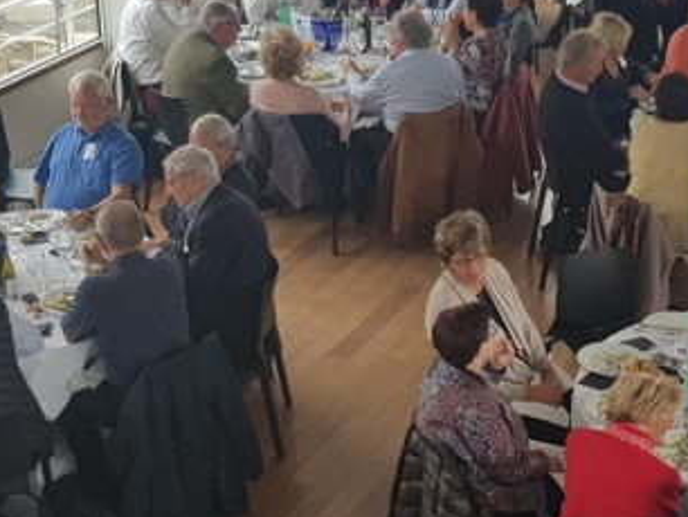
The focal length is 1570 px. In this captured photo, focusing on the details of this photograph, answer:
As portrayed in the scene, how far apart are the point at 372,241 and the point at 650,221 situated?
8.01 feet

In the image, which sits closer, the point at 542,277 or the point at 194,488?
the point at 194,488

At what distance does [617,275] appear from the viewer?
632cm

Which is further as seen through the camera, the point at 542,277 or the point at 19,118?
the point at 19,118

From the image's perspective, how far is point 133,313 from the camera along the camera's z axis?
18.9ft

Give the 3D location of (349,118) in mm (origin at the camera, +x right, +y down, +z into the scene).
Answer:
(31, -759, 8488)

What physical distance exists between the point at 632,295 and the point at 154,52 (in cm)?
378

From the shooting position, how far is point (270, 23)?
9688 millimetres

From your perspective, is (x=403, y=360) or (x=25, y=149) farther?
(x=25, y=149)

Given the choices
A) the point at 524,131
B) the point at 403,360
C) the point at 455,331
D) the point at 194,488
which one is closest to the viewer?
the point at 455,331

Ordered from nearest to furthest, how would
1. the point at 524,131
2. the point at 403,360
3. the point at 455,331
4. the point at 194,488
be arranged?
the point at 455,331, the point at 194,488, the point at 403,360, the point at 524,131

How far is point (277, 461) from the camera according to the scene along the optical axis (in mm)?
6556

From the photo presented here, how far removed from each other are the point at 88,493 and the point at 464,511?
161 centimetres

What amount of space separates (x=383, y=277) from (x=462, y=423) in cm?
316

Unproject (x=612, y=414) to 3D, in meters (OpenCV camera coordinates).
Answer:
(0.81, 0.47, 4.70)

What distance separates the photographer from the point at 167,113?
854 cm

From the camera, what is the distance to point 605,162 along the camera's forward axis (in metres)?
7.63

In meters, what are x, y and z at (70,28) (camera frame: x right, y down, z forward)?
(-1.73, -1.47, 10.11)

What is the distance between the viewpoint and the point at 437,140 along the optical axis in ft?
26.8

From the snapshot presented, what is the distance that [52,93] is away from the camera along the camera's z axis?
968 cm

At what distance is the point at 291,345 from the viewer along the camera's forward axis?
7513 millimetres

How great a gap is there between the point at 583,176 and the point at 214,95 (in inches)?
81.7

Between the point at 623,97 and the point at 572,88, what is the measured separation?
911 millimetres
